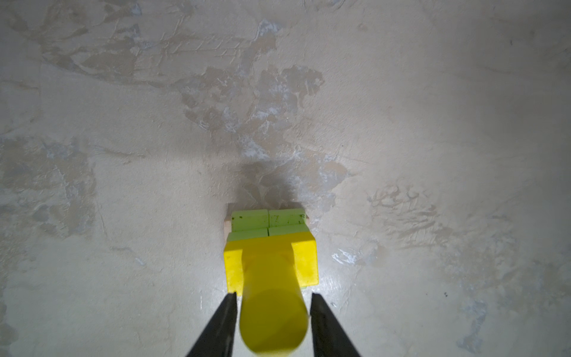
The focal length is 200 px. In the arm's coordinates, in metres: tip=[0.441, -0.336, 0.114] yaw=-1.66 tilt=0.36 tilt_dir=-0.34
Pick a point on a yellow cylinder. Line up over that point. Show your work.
Yellow cylinder: at (274, 322)
Going straight down, the gripper lands at: (272, 288)
Offset right in the image ≈ -0.001 m
Offset up in the image ≈ -0.002 m
Image right, in the arm's axes = (cos(yaw), sin(yaw)) = (cos(-1.66), sin(-1.66)) = (-0.089, -0.996)
Image up, in the arm's axes = (-sin(yaw), cos(yaw)) = (0.996, -0.089)
Move = offset right · image right + offset up · image up = -0.001 · (-0.089, -0.996) + (-0.002) · (0.996, -0.089) = (-0.002, 0.001) m
Goal = tip + move = (0.441, -0.336) + (-0.002, 0.001) = (0.439, -0.335) m
Length of the move = √((-0.002)² + 0.001²) = 0.002 m
Lined up to begin with (within 0.02 m)? 0.002 < 0.02, so yes
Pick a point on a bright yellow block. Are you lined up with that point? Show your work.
Bright yellow block: at (304, 259)
Going straight down, the gripper lands at: (272, 288)
Offset right in the image ≈ 0.024 m
Offset up in the image ≈ -0.006 m, after correcting for the viewing angle (in raw pixels, the point is above the landing spot)
Image right, in the arm's axes = (cos(yaw), sin(yaw)) = (cos(-1.66), sin(-1.66)) = (-0.089, -0.996)
Image up, in the arm's axes = (-sin(yaw), cos(yaw)) = (0.996, -0.089)
Move = offset right · image right + offset up · image up = 0.024 · (-0.089, -0.996) + (-0.006) · (0.996, -0.089) = (-0.008, -0.023) m
Goal = tip + move = (0.441, -0.336) + (-0.008, -0.023) = (0.433, -0.359) m
Length of the move = √((-0.008)² + (-0.023)²) = 0.024 m
Lined up (within 0.02 m)? 0.024 ≥ 0.02, so no
